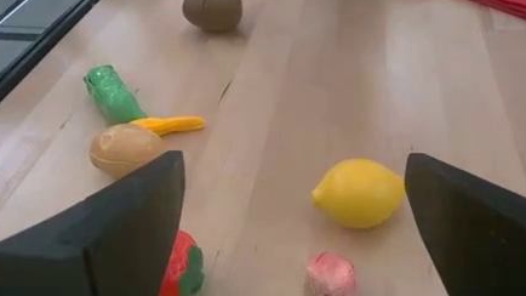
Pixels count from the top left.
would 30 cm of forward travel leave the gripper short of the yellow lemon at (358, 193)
No.
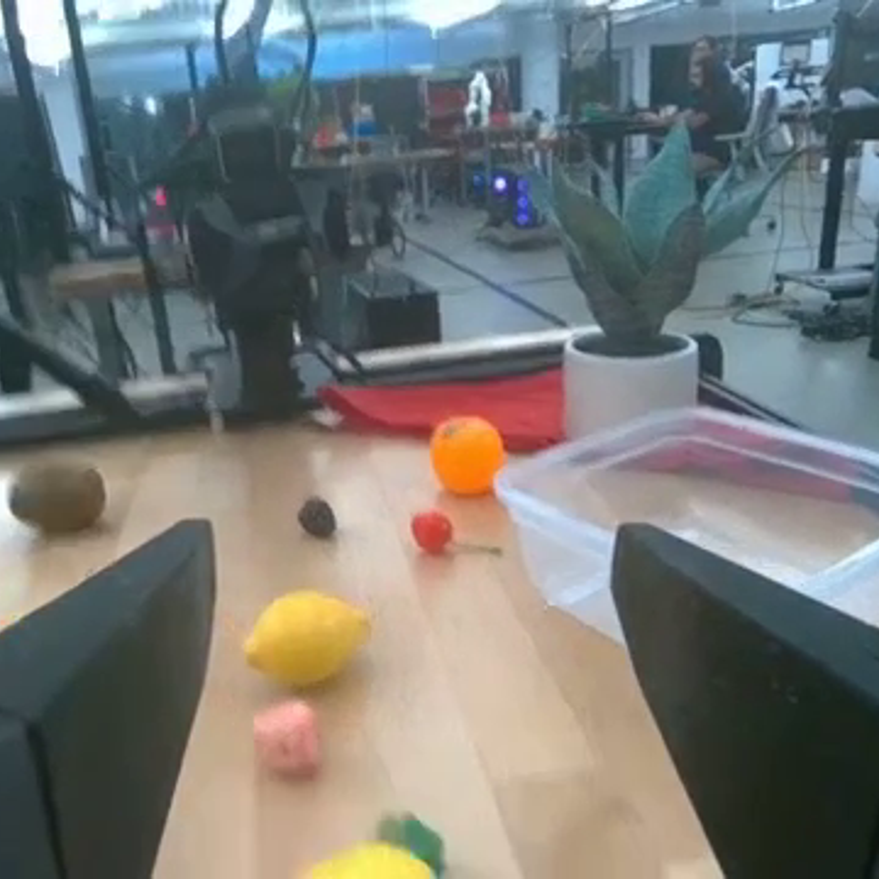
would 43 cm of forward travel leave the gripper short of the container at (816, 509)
No.
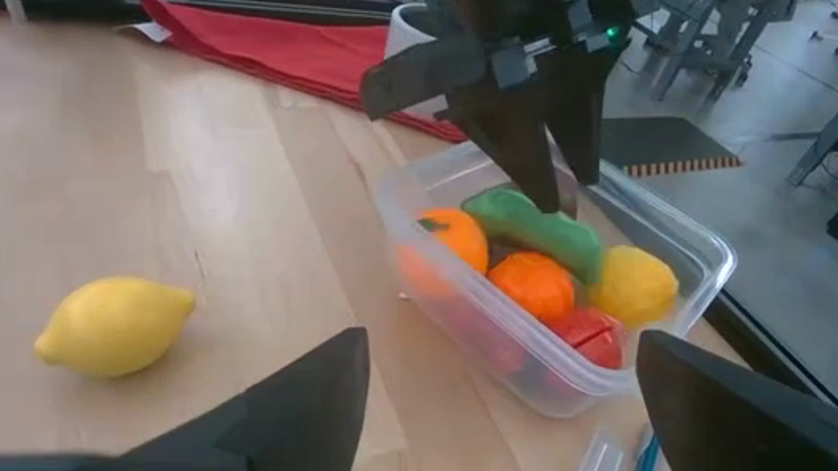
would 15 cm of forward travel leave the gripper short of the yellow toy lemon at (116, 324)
No.
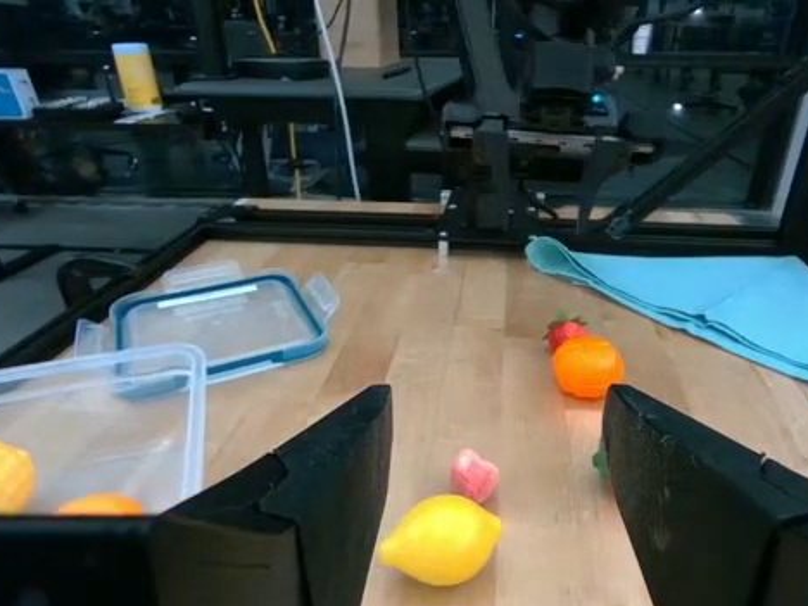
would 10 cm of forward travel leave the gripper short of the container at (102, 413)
Yes.
